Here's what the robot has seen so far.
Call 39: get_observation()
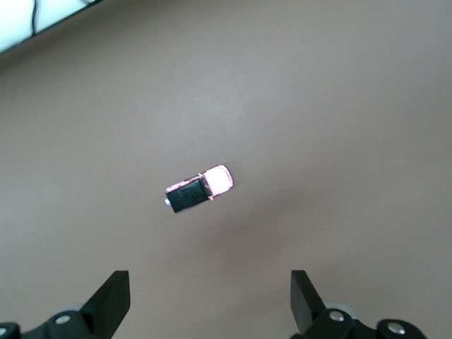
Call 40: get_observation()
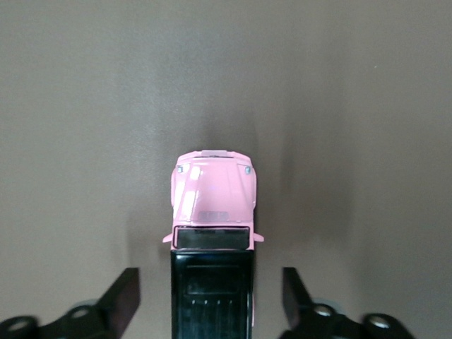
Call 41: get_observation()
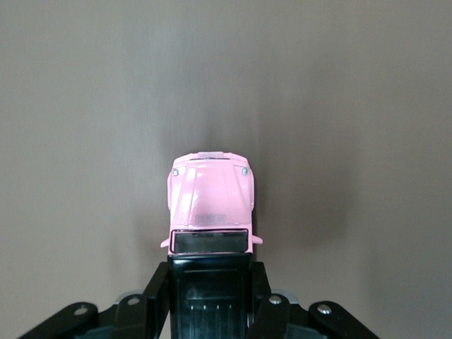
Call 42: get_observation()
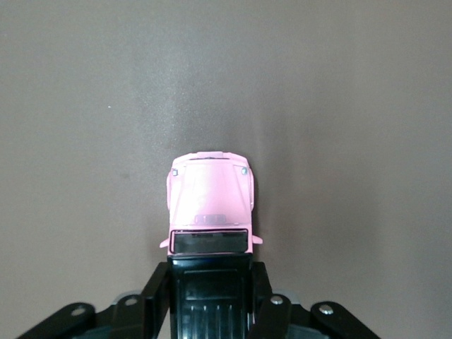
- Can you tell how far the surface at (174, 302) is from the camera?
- 0.139 m
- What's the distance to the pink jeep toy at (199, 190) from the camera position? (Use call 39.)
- 0.508 m
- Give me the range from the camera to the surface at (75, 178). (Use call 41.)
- 0.175 m
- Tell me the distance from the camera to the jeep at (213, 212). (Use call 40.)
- 0.153 m
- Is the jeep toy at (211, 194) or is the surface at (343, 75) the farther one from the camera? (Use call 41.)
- the surface at (343, 75)
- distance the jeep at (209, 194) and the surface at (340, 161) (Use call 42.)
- 0.089 m
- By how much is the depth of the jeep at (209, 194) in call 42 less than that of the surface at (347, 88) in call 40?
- 0.030 m
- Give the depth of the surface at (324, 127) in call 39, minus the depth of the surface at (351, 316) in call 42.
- 0.431 m
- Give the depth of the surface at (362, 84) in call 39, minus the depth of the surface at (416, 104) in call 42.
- 0.348 m
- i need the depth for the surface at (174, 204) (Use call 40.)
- 0.156 m
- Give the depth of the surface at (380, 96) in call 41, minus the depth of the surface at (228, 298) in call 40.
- 0.040 m
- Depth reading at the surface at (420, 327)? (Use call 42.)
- 0.186 m
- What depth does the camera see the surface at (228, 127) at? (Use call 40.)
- 0.182 m
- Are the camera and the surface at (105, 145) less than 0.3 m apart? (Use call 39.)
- no
